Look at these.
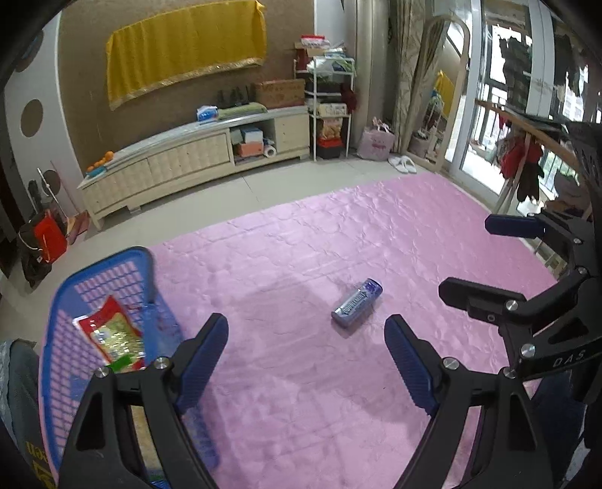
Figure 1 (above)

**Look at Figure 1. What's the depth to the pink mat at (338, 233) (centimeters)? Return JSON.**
{"answer_cm": 41.3}

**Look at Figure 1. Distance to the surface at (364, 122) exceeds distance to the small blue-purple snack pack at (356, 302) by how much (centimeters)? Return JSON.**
{"answer_cm": 117.8}

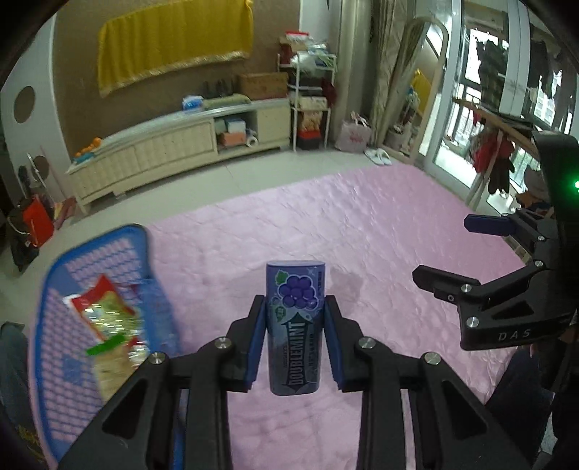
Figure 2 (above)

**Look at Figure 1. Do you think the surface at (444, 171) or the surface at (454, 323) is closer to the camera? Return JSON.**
{"answer": "surface at (454, 323)"}

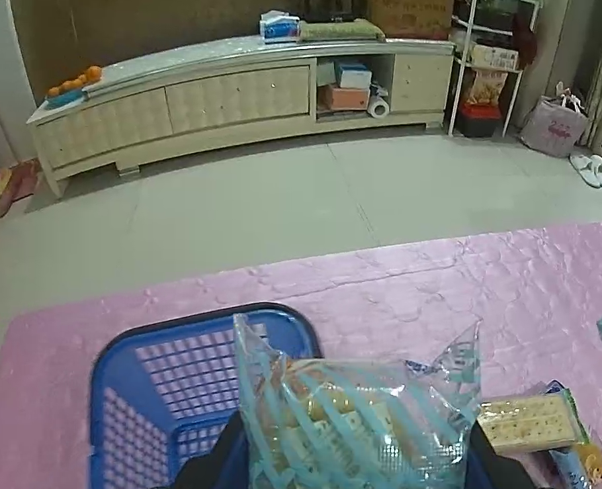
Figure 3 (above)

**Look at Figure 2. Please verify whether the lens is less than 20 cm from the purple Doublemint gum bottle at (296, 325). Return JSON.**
{"answer": true}

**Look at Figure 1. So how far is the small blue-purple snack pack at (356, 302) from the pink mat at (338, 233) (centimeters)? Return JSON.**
{"answer_cm": 15.6}

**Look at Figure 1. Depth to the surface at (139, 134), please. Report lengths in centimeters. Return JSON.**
{"answer_cm": 114.3}

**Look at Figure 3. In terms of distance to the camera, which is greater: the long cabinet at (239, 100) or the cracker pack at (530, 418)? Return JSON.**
{"answer": "long cabinet"}

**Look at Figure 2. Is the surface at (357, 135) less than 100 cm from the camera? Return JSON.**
{"answer": false}

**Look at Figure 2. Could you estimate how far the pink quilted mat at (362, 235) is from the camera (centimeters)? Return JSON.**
{"answer_cm": 39.6}

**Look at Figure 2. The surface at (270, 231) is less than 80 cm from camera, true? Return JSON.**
{"answer": true}

